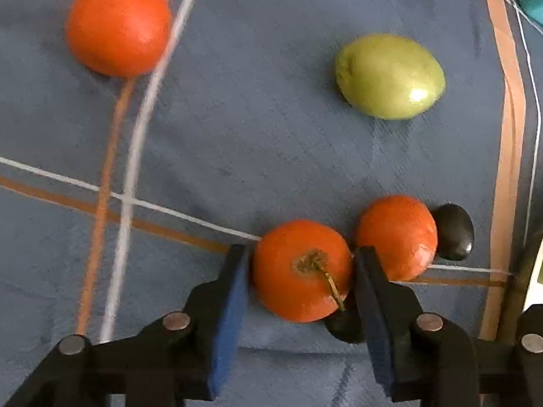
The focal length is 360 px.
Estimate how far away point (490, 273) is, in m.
0.181
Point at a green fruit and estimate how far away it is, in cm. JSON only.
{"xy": [386, 76], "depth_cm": 13.6}
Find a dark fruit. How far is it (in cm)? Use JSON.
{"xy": [454, 224], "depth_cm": 15.3}
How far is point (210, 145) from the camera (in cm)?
13.2
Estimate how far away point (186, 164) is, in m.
0.127
